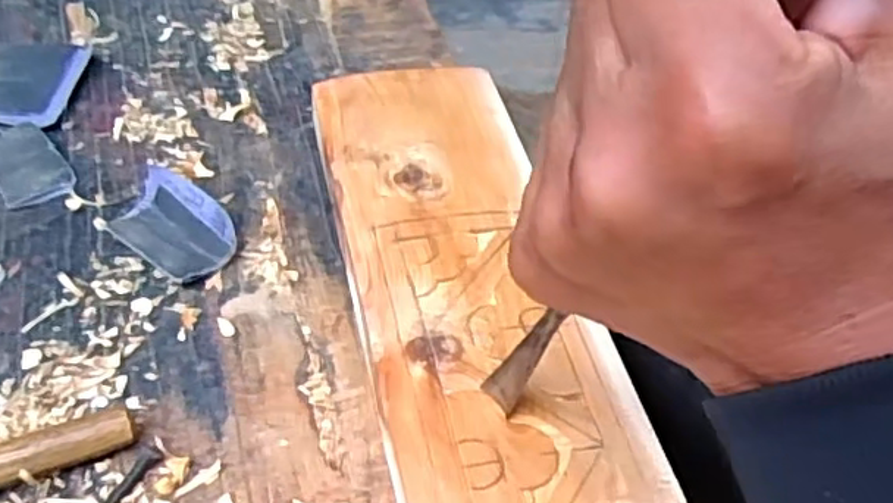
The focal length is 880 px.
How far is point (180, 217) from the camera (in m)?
0.413
